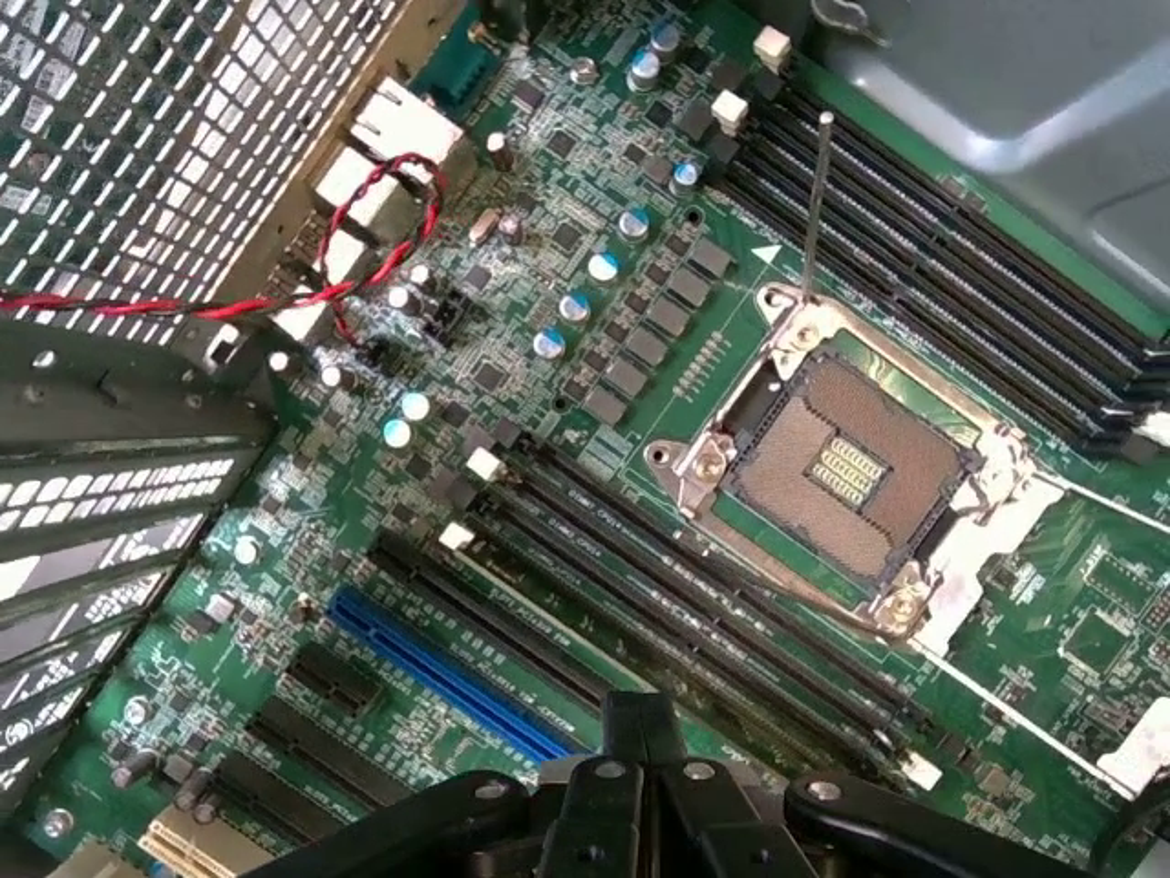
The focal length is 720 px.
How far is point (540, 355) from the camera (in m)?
0.21
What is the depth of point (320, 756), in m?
0.21
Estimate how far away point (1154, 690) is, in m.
0.21
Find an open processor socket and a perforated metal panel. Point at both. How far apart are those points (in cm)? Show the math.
Open processor socket: at (861, 460), depth ≈ 21.2 cm
Perforated metal panel: at (163, 127), depth ≈ 12.9 cm
Offset in the image plane ≈ 17.0 cm
Depth offset = 21.2 - 12.9 = 8.3 cm
Distance = √(offset in the image plane² + depth offset²) = √(17.0² + 8.3²) = 18.9 cm
